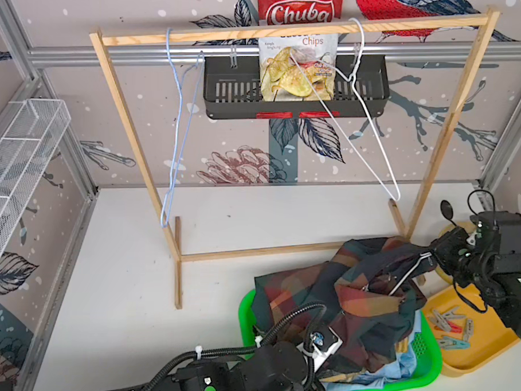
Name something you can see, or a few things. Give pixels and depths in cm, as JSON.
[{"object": "wooden clothes rack", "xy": [401, 239], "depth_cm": 96.6}, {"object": "long black spoon", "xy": [446, 208], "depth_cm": 107.3}, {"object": "yellow plastic tray", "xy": [467, 336], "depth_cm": 92.4}]
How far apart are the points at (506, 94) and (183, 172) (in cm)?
91.2
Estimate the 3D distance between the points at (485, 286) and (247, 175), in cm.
78.8
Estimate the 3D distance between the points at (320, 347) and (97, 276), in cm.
66.7
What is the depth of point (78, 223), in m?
1.212
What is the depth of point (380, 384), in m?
0.757
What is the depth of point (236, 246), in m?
1.086
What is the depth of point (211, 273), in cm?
105.3
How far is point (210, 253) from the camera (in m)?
1.073
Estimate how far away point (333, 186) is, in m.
1.272
